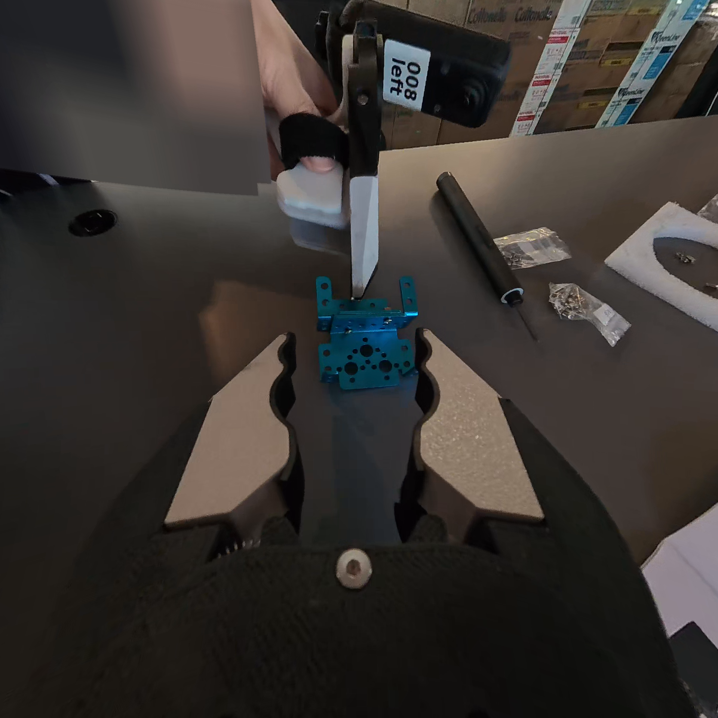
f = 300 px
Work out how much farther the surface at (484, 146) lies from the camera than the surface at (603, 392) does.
6.4 inches

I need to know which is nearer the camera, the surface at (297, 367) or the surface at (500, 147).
the surface at (297, 367)

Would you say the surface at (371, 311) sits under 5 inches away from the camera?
no

